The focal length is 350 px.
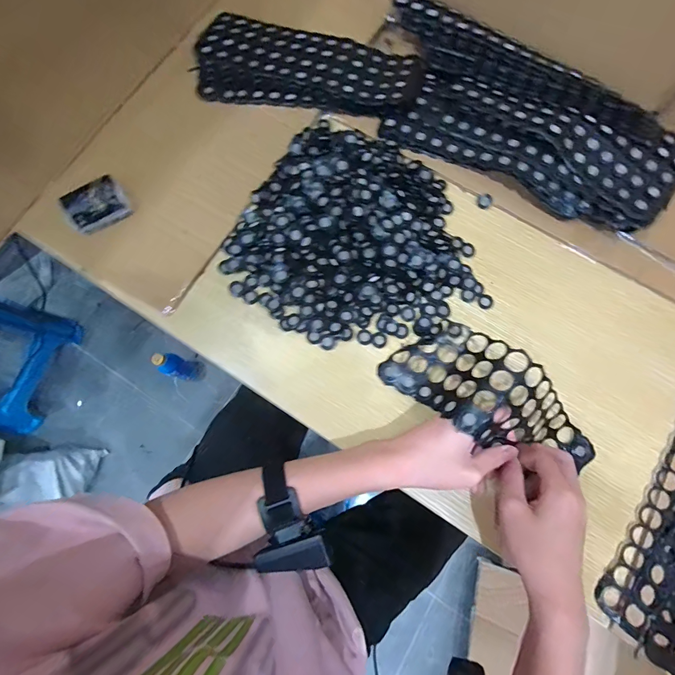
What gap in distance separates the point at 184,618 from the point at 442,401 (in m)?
0.286

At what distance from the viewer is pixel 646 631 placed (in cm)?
34.4

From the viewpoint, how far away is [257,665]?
0.243 metres

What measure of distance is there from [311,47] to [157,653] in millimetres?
678

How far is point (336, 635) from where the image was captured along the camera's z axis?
43.7 cm

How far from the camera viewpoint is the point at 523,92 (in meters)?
0.458

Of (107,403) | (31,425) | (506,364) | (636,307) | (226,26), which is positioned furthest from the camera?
(107,403)

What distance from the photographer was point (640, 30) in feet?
1.802

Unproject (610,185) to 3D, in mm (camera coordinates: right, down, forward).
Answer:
(328, -182, 425)

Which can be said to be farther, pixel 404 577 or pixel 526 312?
pixel 404 577

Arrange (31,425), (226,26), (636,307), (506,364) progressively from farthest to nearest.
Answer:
(31,425)
(226,26)
(636,307)
(506,364)

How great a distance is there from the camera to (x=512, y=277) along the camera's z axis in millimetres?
444

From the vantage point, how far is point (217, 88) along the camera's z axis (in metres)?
0.489

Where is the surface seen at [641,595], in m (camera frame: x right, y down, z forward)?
(0.301, 0.256, 0.351)

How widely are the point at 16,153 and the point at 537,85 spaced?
1.991 feet

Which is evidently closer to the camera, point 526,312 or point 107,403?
point 526,312

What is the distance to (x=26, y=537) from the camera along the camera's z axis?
25.9 cm

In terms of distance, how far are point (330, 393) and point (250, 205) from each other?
256 mm

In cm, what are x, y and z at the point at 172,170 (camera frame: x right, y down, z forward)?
(-21.8, -22.0, 46.7)

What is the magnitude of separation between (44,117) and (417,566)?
29.05 inches

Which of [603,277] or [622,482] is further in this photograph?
[603,277]

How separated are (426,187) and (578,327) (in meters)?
0.253

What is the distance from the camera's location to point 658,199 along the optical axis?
0.415m
